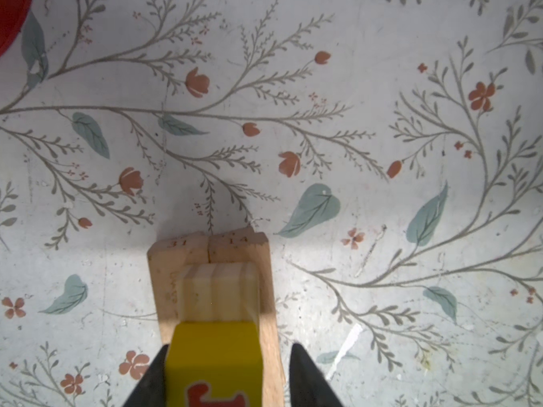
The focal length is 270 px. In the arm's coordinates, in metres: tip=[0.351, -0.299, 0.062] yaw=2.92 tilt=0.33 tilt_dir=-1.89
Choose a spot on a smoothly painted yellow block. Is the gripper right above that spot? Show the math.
Smoothly painted yellow block: at (213, 367)
Going straight down, the gripper lands at: (229, 362)
Gap right in the picture ≈ -0.005 m
Gap up in the picture ≈ 0.010 m
Picture right, in the arm's axes = (cos(yaw), sin(yaw)) = (cos(2.92), sin(2.92)) = (-0.976, 0.220)
Picture up, in the arm's axes = (-sin(yaw), cos(yaw)) = (-0.220, -0.976)
Move = gap right · picture right + gap up · picture up = -0.005 · (-0.976, 0.220) + 0.010 · (-0.220, -0.976) = (0.003, -0.011) m
New position = tip + move = (0.351, -0.299) + (0.003, -0.011) = (0.354, -0.310) m
Distance to move = √(0.003² + (-0.011)²) = 0.011 m
Lined up (within 0.02 m)? 0.011 < 0.02, so yes
